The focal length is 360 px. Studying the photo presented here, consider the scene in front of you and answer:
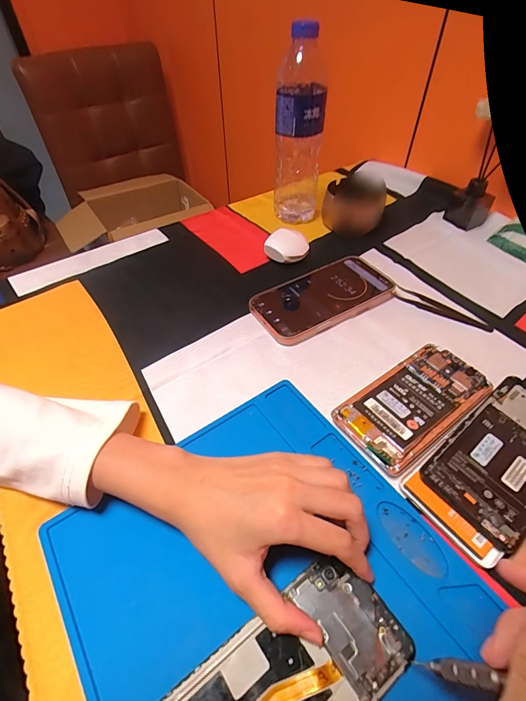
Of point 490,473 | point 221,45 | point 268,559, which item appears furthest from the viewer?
point 221,45

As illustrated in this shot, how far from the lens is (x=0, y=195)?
0.91 meters

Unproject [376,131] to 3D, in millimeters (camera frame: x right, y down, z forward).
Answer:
(201, -387, 639)

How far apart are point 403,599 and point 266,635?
90mm

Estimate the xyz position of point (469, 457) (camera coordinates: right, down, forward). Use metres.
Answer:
(0.162, 0.084, 0.284)

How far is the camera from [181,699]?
0.648 feet

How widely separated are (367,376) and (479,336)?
5.67 inches

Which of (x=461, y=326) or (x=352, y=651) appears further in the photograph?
(x=461, y=326)

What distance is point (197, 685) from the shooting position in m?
0.20

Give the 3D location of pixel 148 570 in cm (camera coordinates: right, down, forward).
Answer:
(-7.8, 15.0, 24.7)

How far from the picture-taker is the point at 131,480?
0.812 ft

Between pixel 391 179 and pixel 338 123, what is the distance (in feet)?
0.46

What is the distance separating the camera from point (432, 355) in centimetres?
35.1

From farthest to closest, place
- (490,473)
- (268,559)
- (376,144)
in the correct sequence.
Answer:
1. (376,144)
2. (490,473)
3. (268,559)

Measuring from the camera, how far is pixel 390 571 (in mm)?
244

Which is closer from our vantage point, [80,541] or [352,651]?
[352,651]

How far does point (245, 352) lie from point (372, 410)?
0.454 ft

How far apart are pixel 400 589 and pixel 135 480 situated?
0.19 meters

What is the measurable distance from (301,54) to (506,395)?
431 mm

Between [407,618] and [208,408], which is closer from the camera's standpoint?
[407,618]

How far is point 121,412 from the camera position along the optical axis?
290mm

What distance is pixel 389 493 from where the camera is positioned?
0.28 meters

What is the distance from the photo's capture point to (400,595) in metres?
0.23
